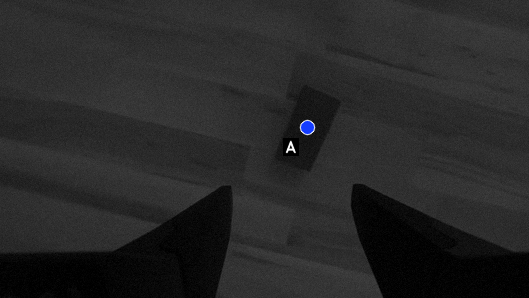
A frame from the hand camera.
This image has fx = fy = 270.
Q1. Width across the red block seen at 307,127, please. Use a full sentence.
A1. The real width of the red block seen at 307,127 is roughly 31 millimeters.

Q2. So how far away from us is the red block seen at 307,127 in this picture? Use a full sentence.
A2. The depth at the red block seen at 307,127 is 205 millimeters.

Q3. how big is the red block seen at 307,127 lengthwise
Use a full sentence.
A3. End to end, the red block seen at 307,127 spans about 61 millimeters.

